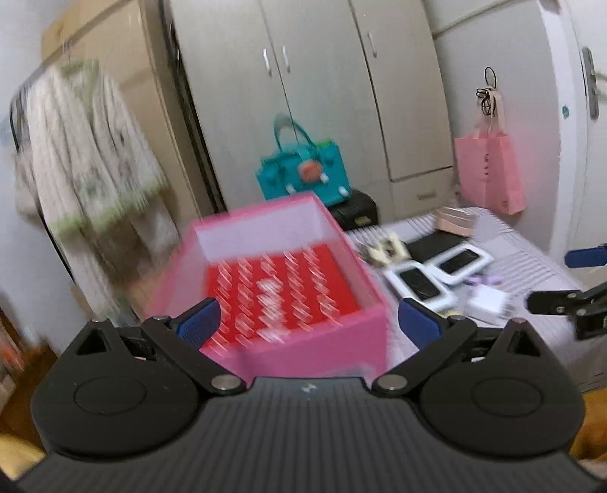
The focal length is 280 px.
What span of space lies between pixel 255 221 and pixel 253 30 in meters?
0.910

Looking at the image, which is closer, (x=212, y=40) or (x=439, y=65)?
(x=212, y=40)

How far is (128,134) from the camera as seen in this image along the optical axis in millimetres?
949

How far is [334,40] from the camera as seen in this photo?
0.944m

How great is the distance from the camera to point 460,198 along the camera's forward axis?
1.169 meters

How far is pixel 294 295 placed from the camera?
0.367 m

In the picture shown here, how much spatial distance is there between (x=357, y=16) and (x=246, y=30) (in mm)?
461

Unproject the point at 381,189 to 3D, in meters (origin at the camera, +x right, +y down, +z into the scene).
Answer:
(0.337, -0.199, 1.235)

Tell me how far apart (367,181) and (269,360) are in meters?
1.114

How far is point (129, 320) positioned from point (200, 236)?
102.1 centimetres

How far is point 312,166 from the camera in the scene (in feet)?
3.108

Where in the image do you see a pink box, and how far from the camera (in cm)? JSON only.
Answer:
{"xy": [315, 341], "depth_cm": 18.5}

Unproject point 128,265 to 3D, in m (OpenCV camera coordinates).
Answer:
(-0.968, 0.172, 1.312)

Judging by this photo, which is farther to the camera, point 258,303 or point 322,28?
point 322,28

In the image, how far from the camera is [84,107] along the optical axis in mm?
735

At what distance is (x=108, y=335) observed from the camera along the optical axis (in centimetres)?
7.0

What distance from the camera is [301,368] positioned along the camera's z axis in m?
0.196

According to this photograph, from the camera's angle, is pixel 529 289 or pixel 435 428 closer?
pixel 435 428
